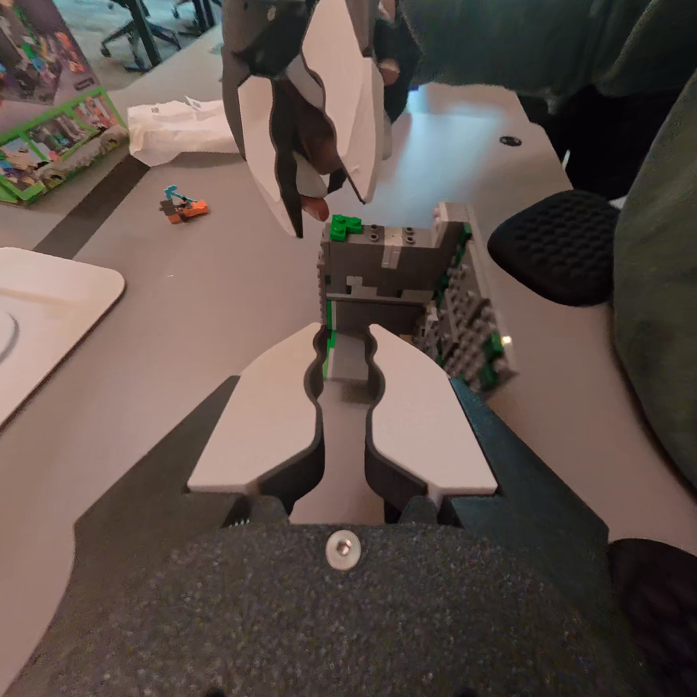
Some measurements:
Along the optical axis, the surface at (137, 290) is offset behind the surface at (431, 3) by 74 mm.
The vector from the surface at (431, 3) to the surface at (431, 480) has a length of 309 mm.
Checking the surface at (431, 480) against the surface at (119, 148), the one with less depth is the surface at (431, 480).
